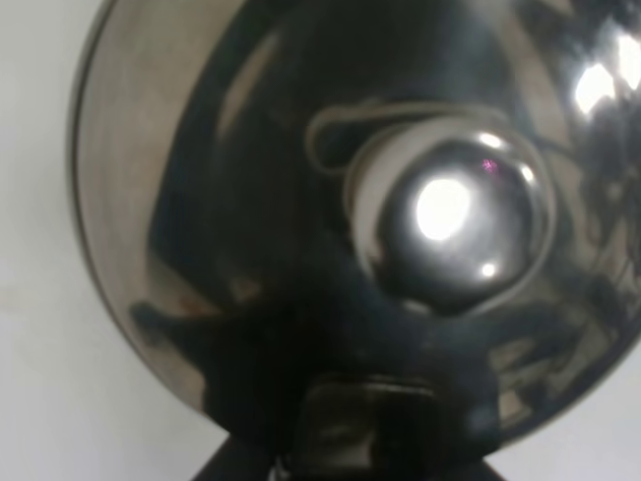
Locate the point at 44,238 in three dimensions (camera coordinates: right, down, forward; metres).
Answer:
(-0.115, -0.001, 0.260)

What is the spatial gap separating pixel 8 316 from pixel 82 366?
39mm

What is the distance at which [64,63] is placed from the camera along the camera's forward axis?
26.9 centimetres

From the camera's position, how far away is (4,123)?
0.270m

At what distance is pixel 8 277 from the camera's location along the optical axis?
0.261m

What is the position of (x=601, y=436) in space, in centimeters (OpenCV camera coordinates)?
(10.5, 7.3, 23.1)

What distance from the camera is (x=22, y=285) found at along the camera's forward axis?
0.851 ft

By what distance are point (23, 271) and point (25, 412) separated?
5.7cm

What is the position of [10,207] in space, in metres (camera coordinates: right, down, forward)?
(-0.131, -0.014, 0.264)

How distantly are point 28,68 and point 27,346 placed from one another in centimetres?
11.9

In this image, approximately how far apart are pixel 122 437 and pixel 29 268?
0.080m

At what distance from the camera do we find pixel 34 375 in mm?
253

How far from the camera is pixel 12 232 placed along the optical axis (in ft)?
0.862

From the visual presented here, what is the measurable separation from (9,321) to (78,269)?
0.118ft

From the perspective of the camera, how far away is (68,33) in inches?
10.62

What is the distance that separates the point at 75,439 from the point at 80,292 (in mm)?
58

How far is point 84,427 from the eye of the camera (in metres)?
0.246

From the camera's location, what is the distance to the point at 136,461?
0.789 ft
